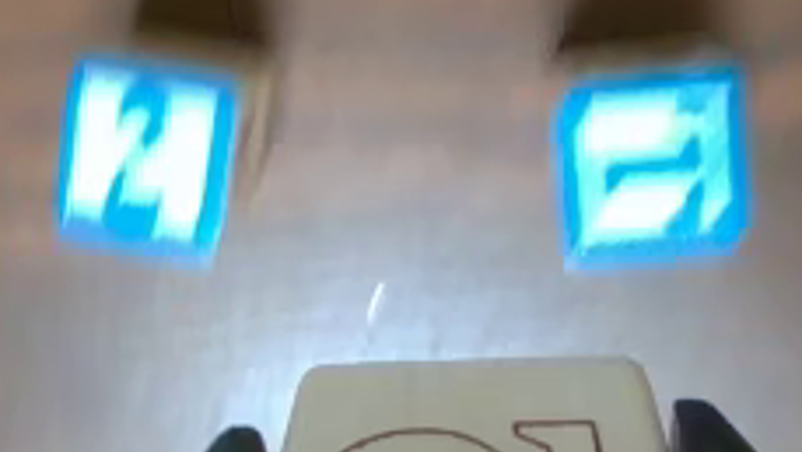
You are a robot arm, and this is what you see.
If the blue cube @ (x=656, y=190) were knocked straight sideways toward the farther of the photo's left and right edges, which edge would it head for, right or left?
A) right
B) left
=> B) left
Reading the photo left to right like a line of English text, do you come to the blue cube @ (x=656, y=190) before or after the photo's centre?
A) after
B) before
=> A) after
